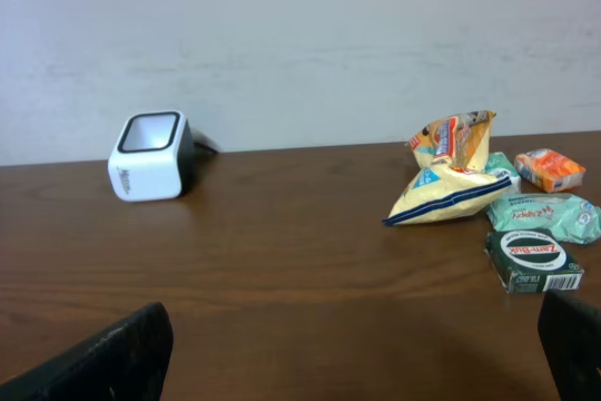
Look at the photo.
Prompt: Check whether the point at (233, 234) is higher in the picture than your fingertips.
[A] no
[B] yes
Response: B

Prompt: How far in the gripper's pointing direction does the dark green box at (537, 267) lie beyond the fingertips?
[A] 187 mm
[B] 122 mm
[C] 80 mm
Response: A

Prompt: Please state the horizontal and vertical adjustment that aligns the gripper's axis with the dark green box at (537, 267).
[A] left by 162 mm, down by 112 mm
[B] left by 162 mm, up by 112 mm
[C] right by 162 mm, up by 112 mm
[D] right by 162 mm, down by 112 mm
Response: D

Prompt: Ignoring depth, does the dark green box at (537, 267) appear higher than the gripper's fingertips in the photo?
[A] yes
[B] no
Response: A

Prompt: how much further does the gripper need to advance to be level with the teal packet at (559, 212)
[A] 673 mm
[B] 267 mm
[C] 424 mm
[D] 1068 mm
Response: B

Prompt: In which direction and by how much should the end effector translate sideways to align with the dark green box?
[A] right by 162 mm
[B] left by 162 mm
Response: A

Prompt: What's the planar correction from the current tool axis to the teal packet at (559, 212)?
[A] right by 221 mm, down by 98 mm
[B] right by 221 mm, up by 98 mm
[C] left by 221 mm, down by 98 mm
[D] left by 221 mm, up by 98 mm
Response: A

